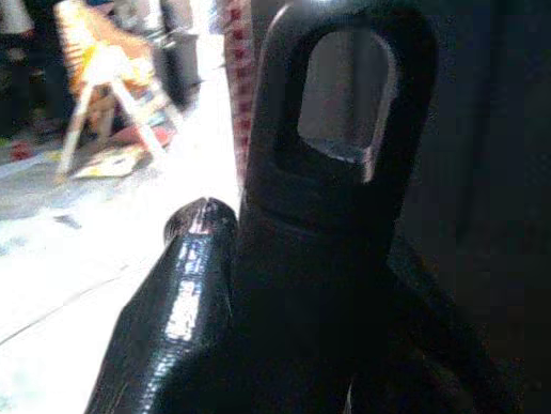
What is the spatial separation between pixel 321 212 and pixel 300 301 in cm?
1.3

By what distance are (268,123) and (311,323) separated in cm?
2.9

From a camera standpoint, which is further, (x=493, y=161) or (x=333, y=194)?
(x=493, y=161)

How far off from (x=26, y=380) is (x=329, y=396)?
4.095 feet

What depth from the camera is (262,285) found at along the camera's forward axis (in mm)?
62

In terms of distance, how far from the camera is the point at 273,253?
0.199ft

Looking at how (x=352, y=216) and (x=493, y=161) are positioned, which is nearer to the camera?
(x=352, y=216)

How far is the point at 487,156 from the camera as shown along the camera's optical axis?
43.9 cm

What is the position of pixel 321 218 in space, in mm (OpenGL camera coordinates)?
(6, -2, -59)

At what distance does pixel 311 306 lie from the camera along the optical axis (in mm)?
62

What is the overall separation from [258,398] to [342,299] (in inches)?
0.83

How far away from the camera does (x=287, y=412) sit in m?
0.068

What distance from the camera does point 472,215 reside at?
0.470 m

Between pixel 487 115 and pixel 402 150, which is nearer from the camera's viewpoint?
pixel 402 150

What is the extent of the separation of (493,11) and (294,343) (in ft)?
1.379

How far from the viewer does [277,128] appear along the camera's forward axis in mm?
61

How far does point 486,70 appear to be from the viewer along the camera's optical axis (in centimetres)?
40.8

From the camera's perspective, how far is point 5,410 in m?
0.988

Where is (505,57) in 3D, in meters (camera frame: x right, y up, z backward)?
(0.206, 0.134, -0.399)

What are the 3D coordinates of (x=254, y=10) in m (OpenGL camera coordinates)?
(-0.022, 0.199, -0.434)
